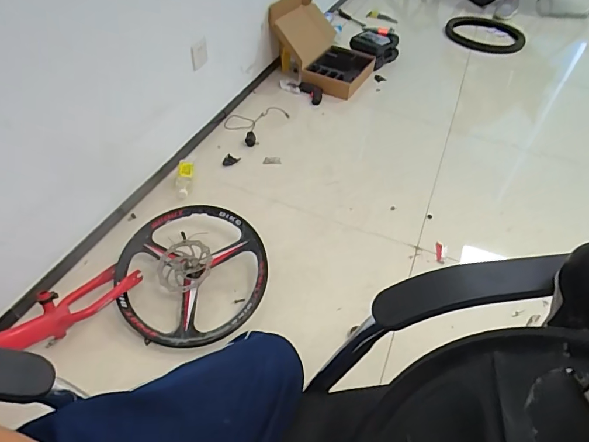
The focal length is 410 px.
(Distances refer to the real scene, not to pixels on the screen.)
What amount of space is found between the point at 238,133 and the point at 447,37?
1644 millimetres

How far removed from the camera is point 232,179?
1.563 meters

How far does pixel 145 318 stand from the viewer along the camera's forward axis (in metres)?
1.132

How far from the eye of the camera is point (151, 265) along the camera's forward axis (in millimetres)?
1239

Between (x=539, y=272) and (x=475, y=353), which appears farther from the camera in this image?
(x=539, y=272)

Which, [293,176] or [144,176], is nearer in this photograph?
[144,176]

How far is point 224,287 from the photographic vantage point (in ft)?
3.992

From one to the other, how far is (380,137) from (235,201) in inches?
30.38

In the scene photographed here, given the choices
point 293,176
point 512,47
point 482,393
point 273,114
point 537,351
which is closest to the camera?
point 537,351

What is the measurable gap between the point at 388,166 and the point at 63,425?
4.872 ft

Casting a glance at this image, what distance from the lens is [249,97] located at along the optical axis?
6.396 feet

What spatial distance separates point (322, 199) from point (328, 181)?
103 mm

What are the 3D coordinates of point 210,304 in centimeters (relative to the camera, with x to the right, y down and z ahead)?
(-24.4, 24.4, 120.1)

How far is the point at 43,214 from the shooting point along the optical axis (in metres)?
0.947

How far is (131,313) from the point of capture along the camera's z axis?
109.3 cm

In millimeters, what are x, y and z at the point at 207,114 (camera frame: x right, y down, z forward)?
(-355, -430, 1677)

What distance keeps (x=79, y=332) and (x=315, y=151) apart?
3.538 feet

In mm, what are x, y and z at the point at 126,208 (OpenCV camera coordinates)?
(-577, -43, 1418)

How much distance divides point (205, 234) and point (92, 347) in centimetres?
45.5

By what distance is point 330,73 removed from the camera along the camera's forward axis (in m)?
2.054

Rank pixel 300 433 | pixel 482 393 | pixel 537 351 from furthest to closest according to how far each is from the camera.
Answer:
pixel 300 433
pixel 482 393
pixel 537 351

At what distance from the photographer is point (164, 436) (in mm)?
413

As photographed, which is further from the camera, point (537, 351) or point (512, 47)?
point (512, 47)
